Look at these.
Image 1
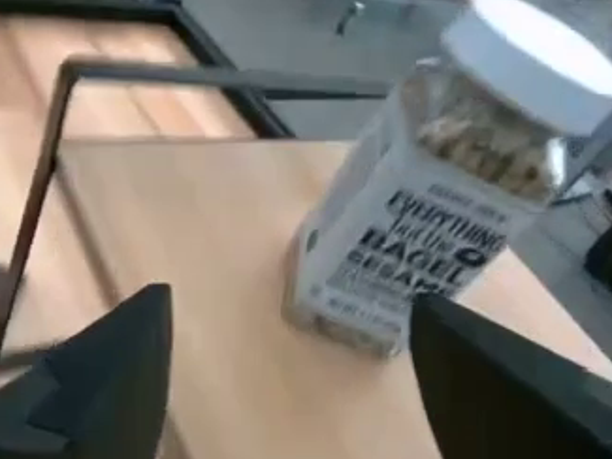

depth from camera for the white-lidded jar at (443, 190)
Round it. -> I'd say 16 cm.
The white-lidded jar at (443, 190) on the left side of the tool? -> no
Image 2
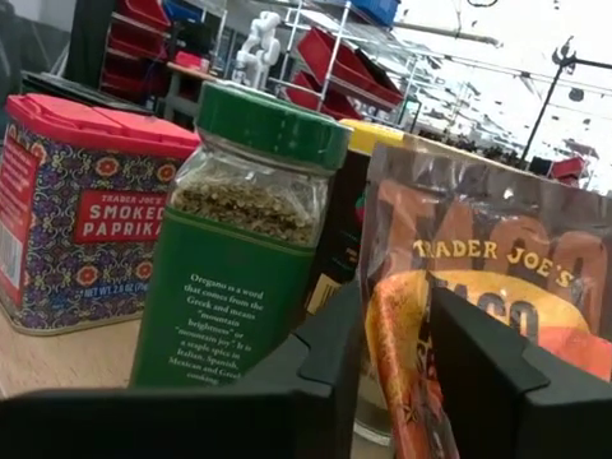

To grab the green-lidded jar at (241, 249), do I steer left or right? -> It's left for the green-lidded jar at (241, 249).
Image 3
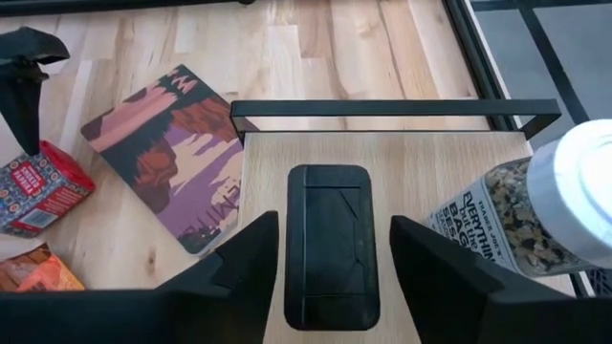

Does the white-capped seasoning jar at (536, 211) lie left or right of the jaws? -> I'm going with right.
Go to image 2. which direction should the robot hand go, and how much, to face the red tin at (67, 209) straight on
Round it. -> Adjust 11 cm left and 1 cm up.
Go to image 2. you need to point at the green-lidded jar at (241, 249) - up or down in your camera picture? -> The gripper should go up.
